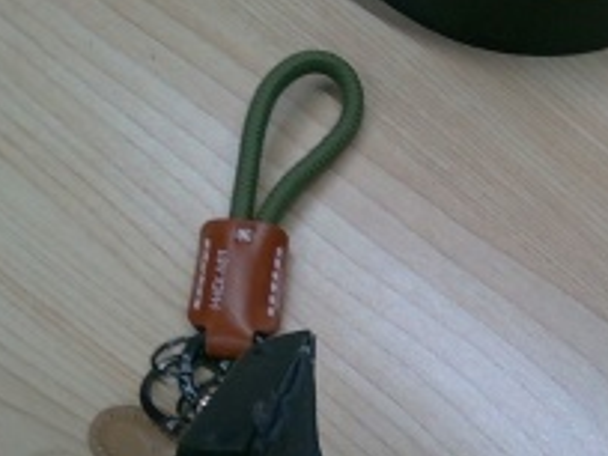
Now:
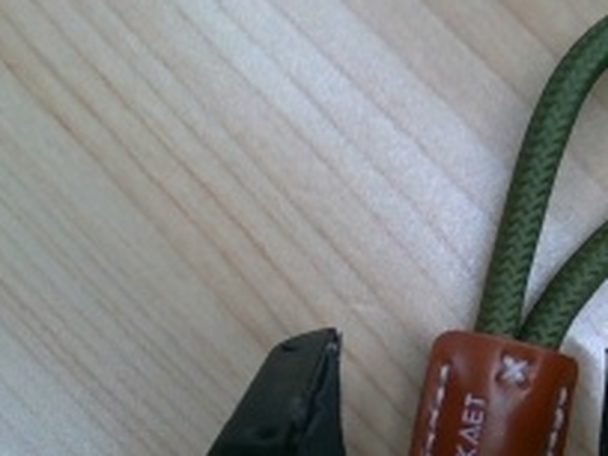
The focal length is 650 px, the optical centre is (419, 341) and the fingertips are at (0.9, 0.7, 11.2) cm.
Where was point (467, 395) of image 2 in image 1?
[218, 249]
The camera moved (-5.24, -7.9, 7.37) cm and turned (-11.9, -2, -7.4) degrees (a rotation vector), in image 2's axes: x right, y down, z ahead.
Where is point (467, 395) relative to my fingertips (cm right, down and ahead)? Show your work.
Match in image 1: (218, 249)
Lens distortion: small
Without the rotation = (218, 249) rotated by (11.9, 2, 7.4) degrees = (255, 81)
Shift in y = 81 − 395 = -314 px
Pixels from centre = 81 − 341 = -260 px
Depth = (focal length × move down − pixels from centre × move ahead) ÷ shift = (650 × (-7.9) − (-260) × 7.37) ÷ (-314) = (-5135 − (-1916.2)) ÷ (-314) = -3218.8 ÷ (-314) = 10.3 cm
Right of the camera = (x − centre x) × depth ÷ focal length = (467 − 419) × 10.3 ÷ 650 = 0.8 cm
Down from the camera = (y − centre y) × depth ÷ focal length = (395 − 341) × 10.3 ÷ 650 = 0.9 cm
From the fingertips = (right, down, depth) − fingertips = (0.8, 0.9, 10.3) − (0.9, 0.7, 11.2) = (-0.1, 0.2, -0.9) cm
If I closed now, would that point be between the fingertips? yes
